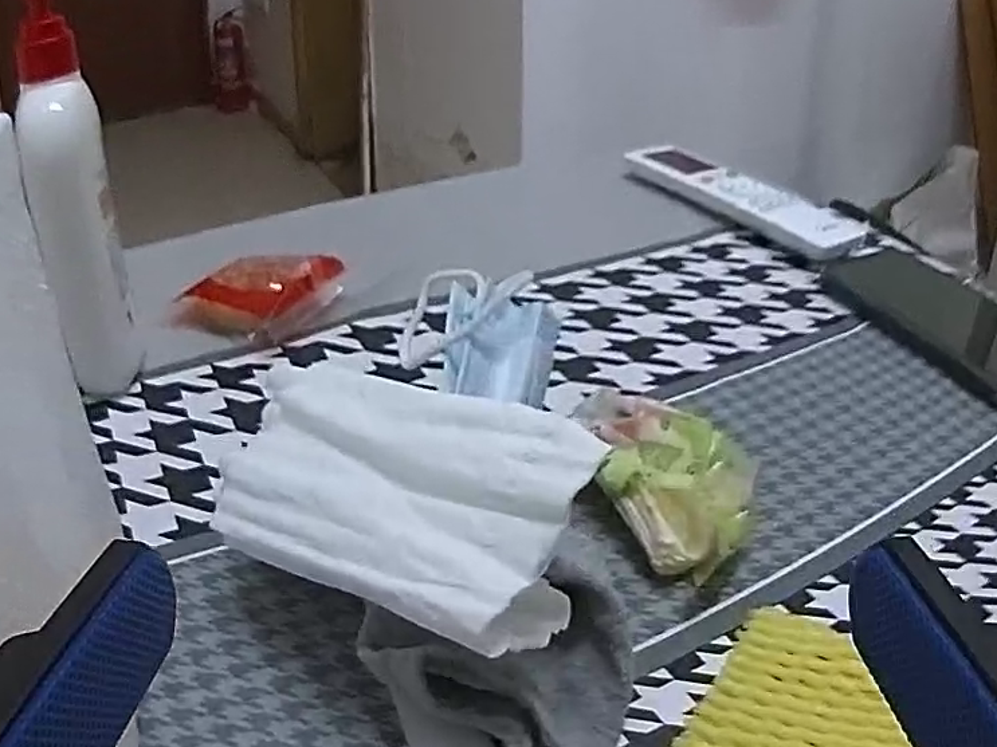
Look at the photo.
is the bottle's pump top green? no, it's red
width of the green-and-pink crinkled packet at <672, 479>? 1.8 inches
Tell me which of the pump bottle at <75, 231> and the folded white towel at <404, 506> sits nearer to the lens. the folded white towel
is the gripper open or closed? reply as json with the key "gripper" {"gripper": "open"}
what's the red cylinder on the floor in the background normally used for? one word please firefighting
